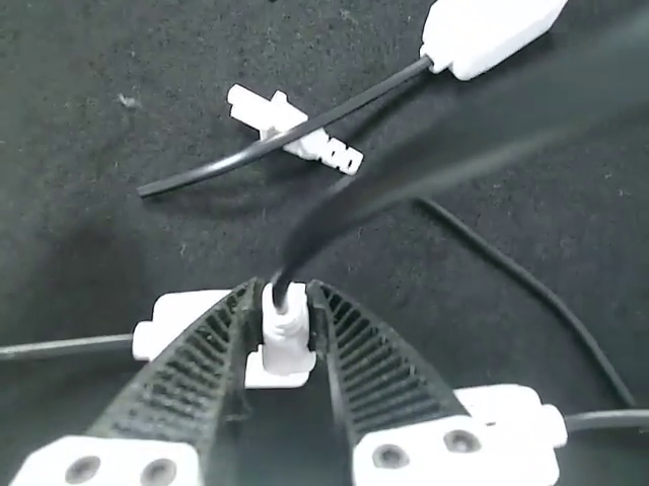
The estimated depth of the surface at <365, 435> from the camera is 78 millimetres.
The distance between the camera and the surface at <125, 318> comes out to 165 millimetres.
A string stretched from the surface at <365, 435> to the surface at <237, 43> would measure 167 millimetres.
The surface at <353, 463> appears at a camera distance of 72 millimetres.
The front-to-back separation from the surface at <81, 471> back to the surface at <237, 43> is 122 millimetres.
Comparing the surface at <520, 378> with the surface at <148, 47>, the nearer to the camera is the surface at <520, 378>.
